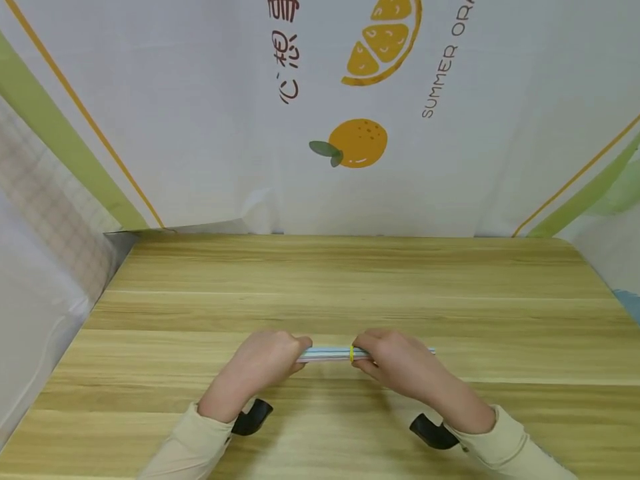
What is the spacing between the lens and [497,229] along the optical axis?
2.392 ft

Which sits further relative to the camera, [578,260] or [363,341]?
[578,260]

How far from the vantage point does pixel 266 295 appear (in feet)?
2.008

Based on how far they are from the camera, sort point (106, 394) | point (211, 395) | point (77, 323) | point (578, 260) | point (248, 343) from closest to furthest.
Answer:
point (211, 395), point (248, 343), point (106, 394), point (77, 323), point (578, 260)

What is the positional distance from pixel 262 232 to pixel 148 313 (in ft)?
0.966

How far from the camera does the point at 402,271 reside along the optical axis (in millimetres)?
661

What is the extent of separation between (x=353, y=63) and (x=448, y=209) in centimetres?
40.6

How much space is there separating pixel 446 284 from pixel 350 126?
15.24 inches

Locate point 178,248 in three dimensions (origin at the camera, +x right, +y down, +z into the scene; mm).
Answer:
(-311, 20, 684)

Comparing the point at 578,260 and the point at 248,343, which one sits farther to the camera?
the point at 578,260

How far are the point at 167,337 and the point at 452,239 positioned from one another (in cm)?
64.0

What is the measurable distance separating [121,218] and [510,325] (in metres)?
0.767

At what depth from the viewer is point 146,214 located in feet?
1.999

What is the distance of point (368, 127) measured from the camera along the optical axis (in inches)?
19.24

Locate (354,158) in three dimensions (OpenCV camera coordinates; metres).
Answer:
(0.059, -0.156, 0.540)

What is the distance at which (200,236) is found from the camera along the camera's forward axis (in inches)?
27.91

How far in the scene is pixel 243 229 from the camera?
701 mm

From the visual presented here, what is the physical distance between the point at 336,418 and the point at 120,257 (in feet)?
1.946

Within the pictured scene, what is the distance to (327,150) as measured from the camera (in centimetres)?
52.1

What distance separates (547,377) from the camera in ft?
1.603

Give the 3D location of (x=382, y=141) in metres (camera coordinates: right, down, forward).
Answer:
(0.101, -0.177, 0.512)

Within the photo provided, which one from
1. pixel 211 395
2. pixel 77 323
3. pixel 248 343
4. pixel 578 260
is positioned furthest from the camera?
pixel 578 260

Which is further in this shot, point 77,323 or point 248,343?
point 77,323
